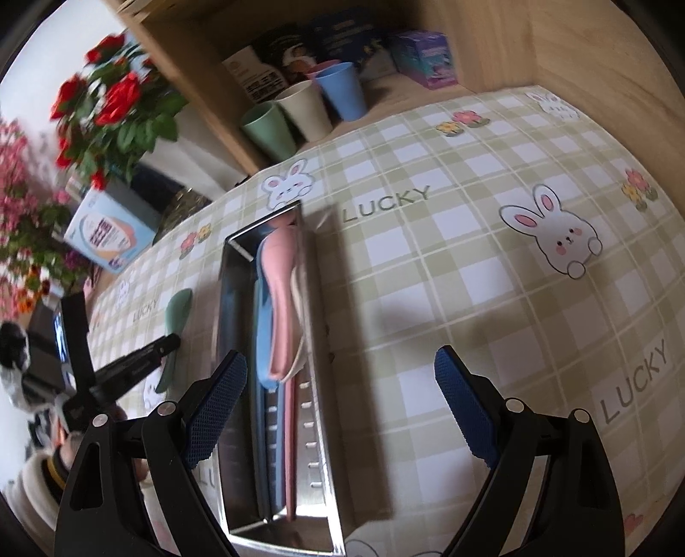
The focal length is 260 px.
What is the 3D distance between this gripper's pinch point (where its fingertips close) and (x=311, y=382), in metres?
0.038

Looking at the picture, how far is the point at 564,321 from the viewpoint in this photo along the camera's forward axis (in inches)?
5.30

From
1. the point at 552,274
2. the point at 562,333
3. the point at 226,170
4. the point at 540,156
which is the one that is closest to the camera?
the point at 562,333

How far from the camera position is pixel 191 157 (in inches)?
13.77

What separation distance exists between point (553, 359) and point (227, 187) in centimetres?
51.9

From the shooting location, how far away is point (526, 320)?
5.85 inches

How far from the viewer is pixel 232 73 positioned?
379 mm

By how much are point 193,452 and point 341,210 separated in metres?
0.251

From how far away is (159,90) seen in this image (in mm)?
238

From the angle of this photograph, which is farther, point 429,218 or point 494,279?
point 429,218

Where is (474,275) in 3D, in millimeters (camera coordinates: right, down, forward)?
(102, -7, 180)

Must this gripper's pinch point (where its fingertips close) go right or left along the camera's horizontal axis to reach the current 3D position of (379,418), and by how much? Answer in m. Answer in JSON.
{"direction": "right", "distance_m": 0.026}

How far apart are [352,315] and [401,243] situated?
75mm

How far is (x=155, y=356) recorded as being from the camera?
19.9cm

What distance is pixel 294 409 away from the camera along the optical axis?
7.34 inches

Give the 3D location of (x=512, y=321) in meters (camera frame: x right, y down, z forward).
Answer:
(0.121, 0.025, 0.153)

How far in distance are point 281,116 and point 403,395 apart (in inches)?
16.70

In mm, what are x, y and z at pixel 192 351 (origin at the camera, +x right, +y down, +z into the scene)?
(-166, 76, 263)

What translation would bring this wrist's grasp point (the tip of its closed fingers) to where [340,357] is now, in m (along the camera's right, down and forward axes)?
(0.000, 0.018, 0.065)

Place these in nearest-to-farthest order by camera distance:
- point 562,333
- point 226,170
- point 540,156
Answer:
1. point 562,333
2. point 540,156
3. point 226,170

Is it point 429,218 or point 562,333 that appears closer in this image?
point 562,333

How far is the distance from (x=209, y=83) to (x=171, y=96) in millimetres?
90

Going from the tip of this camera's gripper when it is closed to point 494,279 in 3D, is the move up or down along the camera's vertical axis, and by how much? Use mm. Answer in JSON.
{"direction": "up", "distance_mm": 40}

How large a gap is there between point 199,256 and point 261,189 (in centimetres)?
13.5

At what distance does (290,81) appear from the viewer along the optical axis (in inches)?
16.66

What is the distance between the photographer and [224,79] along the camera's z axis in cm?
34.6
